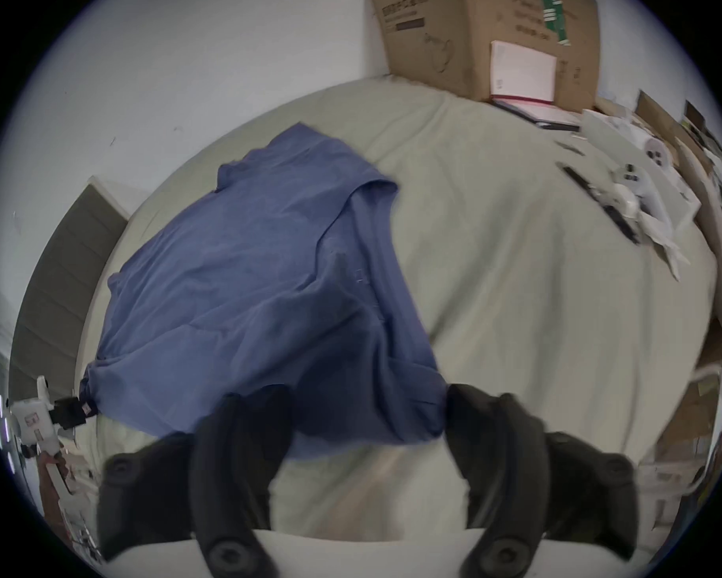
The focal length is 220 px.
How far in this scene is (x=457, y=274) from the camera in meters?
0.149

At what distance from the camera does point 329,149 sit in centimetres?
25.7

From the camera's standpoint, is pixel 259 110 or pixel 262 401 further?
pixel 259 110

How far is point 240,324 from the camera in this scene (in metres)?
0.166

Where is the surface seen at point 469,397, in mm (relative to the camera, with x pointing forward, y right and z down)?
(65, 37, 37)

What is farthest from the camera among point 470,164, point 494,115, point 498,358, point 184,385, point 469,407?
point 494,115

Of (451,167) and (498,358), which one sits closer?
(498,358)

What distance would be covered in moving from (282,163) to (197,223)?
16.4cm

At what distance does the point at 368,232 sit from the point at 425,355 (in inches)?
4.07

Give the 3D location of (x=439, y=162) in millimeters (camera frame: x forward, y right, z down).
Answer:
(219, 89, -145)

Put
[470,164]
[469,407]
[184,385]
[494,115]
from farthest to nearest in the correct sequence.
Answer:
[494,115]
[470,164]
[184,385]
[469,407]

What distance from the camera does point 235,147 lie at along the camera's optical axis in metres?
0.472

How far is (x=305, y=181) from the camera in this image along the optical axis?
0.250 meters

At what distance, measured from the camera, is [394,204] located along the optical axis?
7.78 inches

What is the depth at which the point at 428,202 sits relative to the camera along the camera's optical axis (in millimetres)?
190

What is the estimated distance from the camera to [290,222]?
0.711ft

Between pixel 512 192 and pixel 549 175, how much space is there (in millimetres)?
80

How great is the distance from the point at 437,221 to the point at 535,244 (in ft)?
0.283

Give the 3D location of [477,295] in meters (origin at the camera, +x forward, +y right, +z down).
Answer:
(0.138, 0.078, 0.004)

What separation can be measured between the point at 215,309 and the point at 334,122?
0.397 metres

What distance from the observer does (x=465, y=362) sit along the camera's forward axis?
0.119m

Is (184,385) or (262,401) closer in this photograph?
(262,401)

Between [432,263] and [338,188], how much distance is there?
120 millimetres
